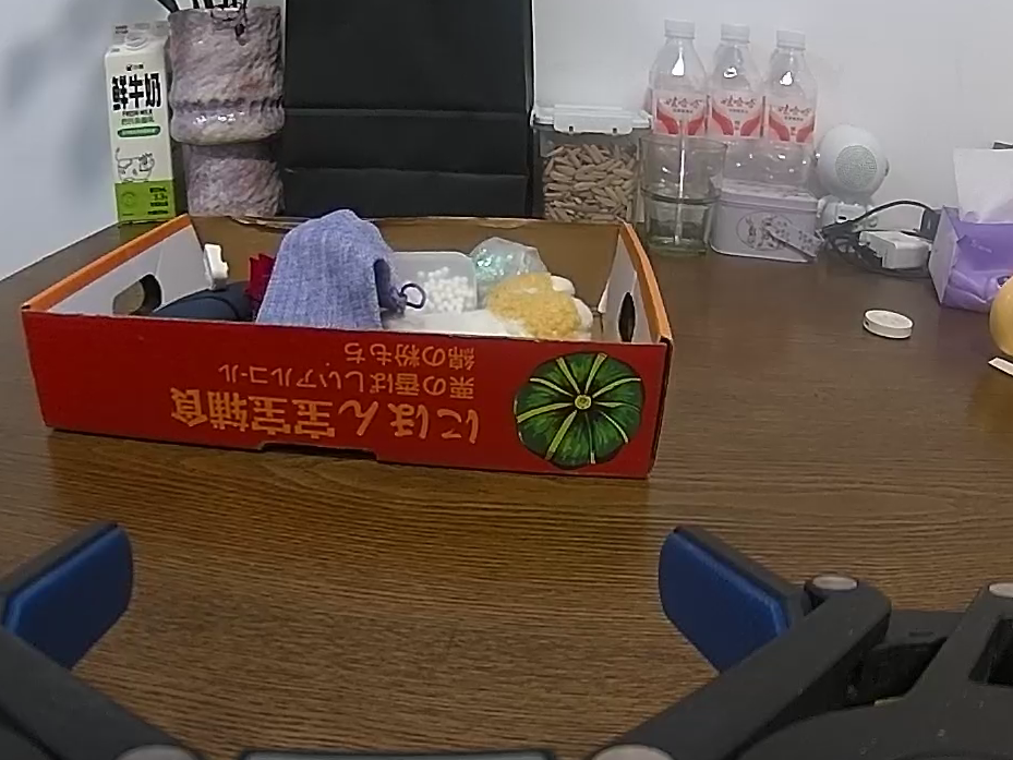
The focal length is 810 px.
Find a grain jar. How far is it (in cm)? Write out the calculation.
Pixel: (588, 148)
Edges: (539, 162), (639, 165)
Span in the image = sqrt((639 - 539)^2 + (165 - 162)^2) = 100 px
Actual span: about 9.8 cm
Distance = focal length * actual span / span in the image = 810 * 9.8 / 100 = 79.4 cm
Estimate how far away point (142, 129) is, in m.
0.863
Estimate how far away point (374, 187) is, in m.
0.811
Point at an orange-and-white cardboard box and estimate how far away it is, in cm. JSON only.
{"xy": [496, 405], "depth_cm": 36.2}
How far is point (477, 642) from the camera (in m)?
0.272
